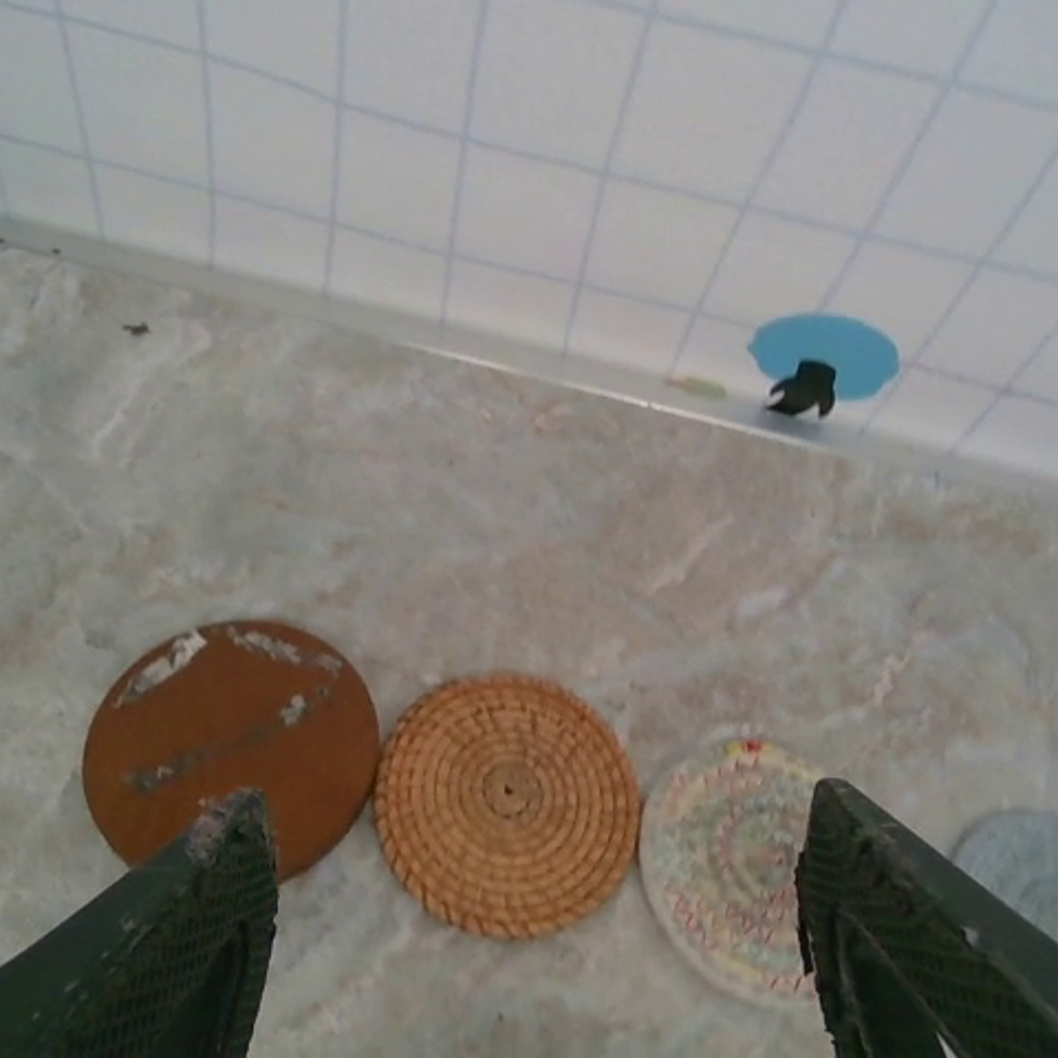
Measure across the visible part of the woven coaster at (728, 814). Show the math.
True size ≈ 10.0 cm
Opposite edges: (725, 989), (732, 738)
Apparent size = sqrt((732 - 725)^2 + (989 - 738)^2) = 251 px
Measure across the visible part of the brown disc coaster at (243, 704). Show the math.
True size ≈ 10.8 cm
Opposite edges: (90, 733), (375, 759)
Apparent size = sqrt((375 - 90)^2 + (759 - 733)^2) = 286 px
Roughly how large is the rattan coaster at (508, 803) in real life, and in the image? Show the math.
True size ≈ 10.5 cm
Opposite edges: (375, 806), (638, 806)
Apparent size = 638 - 375 = 263 px
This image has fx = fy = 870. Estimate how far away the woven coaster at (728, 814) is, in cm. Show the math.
Distance = focal length * true size / apparent size = 870 * 10.0 / 251 = 34.7 cm
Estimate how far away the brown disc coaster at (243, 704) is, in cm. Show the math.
Distance = focal length * true size / apparent size = 870 * 10.8 / 286 = 32.9 cm
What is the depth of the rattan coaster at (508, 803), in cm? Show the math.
Distance = focal length * true size / apparent size = 870 * 10.5 / 263 = 34.7 cm
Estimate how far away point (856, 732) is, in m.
0.396
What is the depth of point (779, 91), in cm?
41.4
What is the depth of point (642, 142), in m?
0.444
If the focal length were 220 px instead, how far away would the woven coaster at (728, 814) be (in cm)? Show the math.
Distance = focal length * true size / apparent size = 220 * 10.0 / 251 = 8.8 cm
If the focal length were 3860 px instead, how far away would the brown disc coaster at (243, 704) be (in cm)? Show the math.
Distance = focal length * true size / apparent size = 3860 * 10.8 / 286 = 145.8 cm
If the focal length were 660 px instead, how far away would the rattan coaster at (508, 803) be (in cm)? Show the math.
Distance = focal length * true size / apparent size = 660 * 10.5 / 263 = 26.3 cm
